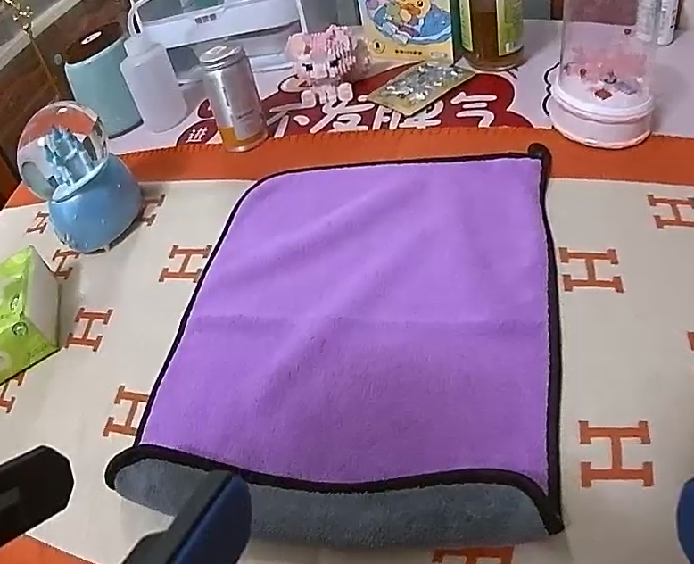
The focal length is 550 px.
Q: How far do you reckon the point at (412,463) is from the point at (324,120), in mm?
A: 403mm
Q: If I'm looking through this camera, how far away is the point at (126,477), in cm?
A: 32.7cm
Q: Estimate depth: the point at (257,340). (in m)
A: 0.403m
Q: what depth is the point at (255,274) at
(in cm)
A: 44.6cm
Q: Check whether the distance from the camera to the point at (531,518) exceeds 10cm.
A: Yes
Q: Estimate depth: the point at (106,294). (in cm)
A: 48.7cm
